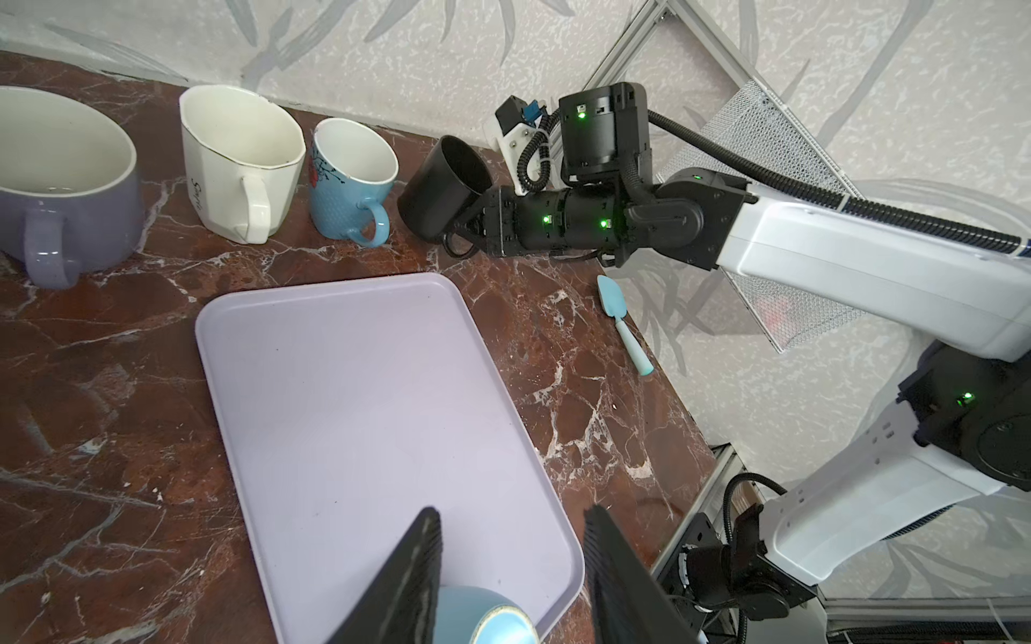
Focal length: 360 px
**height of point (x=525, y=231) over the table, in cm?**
~16.3 centimetres

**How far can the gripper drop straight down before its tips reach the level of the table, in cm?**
~27.0 centimetres

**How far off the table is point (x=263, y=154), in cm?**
~7.3 centimetres

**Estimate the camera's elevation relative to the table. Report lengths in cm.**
~35.8 centimetres

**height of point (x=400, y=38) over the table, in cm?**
~10.6 centimetres

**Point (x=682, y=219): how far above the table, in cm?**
~28.2 centimetres

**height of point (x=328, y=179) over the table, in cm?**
~8.8 centimetres

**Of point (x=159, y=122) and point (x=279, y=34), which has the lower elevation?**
Point (x=159, y=122)

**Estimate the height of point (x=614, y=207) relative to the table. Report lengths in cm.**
~24.3 centimetres

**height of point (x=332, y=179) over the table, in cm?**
~9.1 centimetres

